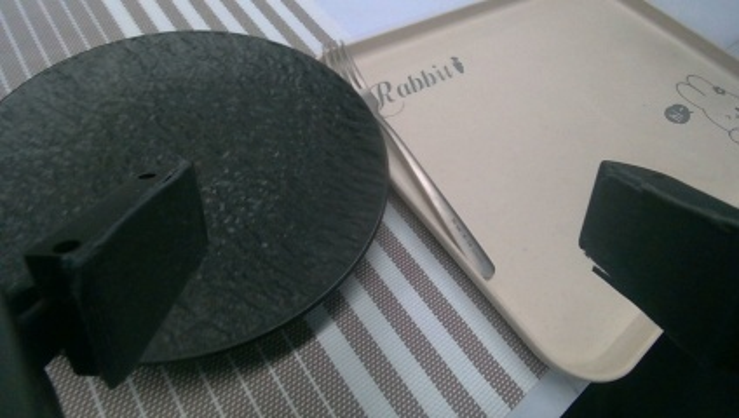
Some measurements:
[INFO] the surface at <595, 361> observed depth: 19 cm
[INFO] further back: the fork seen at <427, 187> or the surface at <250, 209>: the fork seen at <427, 187>
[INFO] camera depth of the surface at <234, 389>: 16 cm
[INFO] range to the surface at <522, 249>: 22 cm
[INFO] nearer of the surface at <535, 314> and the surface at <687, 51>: the surface at <535, 314>
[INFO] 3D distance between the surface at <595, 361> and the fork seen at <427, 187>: 13 cm
